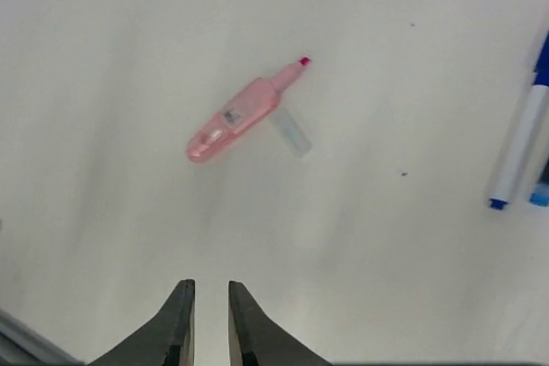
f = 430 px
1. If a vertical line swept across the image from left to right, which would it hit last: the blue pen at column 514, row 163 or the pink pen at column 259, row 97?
the blue pen
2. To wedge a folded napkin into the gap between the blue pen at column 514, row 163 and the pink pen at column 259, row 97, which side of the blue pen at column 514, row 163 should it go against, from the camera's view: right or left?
left
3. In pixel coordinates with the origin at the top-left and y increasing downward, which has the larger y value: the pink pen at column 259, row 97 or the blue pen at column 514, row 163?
the blue pen
